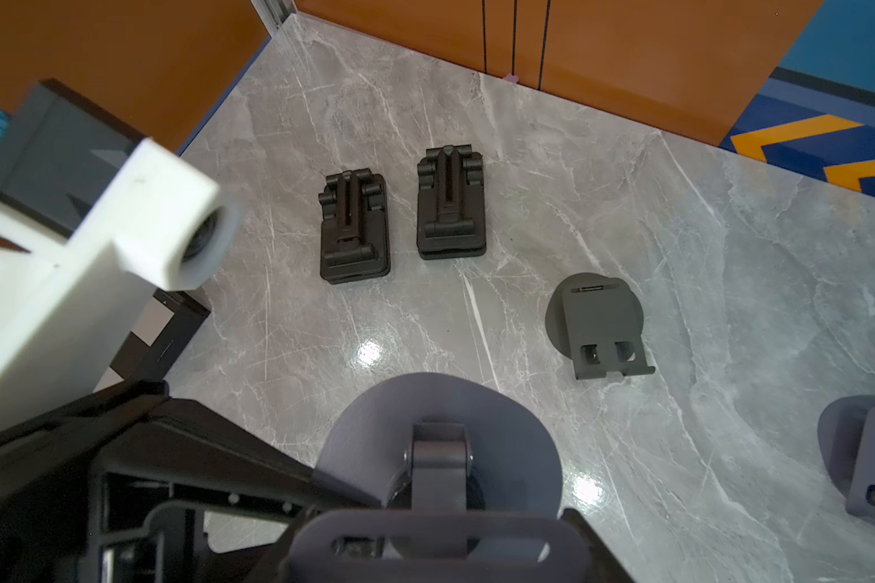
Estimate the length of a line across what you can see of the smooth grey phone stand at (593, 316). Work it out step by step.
Real span: about 8.9 cm
Edges: (584, 273), (606, 375)
Span in pixels = sqrt((606 - 584)^2 + (375 - 273)^2) = 104 px
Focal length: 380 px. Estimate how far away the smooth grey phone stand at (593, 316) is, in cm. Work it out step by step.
Depth = focal length * real span / span in pixels = 380 * 8.9 / 104 = 32.5 cm
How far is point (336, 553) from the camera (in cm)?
7.2
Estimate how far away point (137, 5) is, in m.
0.44
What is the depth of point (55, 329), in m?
0.10
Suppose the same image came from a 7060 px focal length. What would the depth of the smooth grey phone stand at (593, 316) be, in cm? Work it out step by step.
Depth = focal length * real span / span in pixels = 7060 * 8.9 / 104 = 604.2 cm
